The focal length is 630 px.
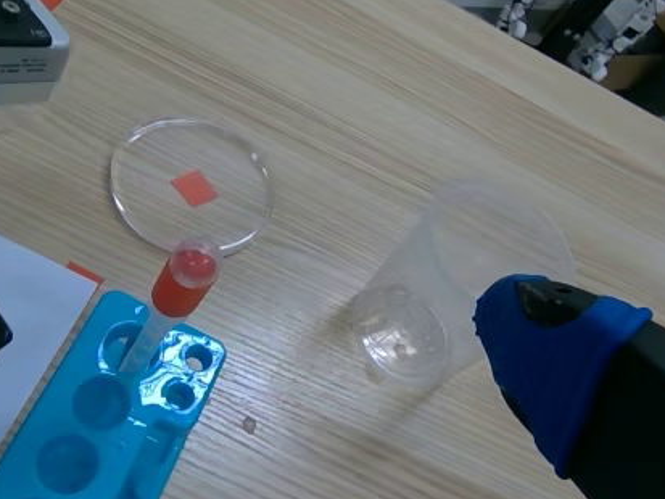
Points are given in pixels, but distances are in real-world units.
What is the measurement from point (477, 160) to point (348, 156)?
0.10m

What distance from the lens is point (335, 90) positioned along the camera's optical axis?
1.446 feet

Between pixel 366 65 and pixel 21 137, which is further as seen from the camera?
pixel 366 65

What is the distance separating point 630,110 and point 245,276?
0.42 metres

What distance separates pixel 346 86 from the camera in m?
0.45

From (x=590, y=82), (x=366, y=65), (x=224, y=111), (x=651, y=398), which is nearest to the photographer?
(x=651, y=398)

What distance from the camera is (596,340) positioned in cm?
9.0

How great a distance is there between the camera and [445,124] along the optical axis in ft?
1.53

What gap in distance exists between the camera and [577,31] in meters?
1.88

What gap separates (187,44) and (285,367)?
22.5 cm

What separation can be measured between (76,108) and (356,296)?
19.0 cm

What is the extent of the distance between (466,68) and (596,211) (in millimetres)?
150

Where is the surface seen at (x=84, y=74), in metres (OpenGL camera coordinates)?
(-0.145, 0.102, -0.363)

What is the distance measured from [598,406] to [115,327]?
6.74 inches

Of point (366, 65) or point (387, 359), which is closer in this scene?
point (387, 359)

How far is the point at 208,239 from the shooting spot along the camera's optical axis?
0.34 m

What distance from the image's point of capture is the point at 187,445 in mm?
279

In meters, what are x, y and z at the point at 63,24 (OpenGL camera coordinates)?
(-0.163, 0.137, -0.376)

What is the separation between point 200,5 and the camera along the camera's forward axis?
0.43 metres

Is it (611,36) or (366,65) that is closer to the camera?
(366,65)

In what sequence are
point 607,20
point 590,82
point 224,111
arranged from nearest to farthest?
point 224,111 → point 590,82 → point 607,20

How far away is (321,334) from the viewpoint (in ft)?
1.10

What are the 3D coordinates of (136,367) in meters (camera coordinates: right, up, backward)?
(-0.068, -0.041, -0.212)
